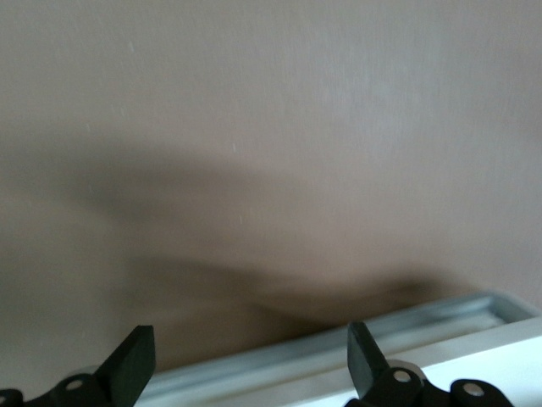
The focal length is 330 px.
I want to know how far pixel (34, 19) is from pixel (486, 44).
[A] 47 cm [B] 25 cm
[B] 25 cm
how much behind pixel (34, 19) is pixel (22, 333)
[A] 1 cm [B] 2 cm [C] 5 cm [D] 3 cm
[C] 5 cm
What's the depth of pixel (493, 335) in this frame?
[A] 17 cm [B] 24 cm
[A] 17 cm
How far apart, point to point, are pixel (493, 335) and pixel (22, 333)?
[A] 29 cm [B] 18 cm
[A] 29 cm
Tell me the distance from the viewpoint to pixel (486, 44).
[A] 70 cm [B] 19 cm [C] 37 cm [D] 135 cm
[B] 19 cm
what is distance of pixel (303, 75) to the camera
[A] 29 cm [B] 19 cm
[B] 19 cm
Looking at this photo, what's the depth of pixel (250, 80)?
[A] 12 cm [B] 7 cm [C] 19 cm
[C] 19 cm
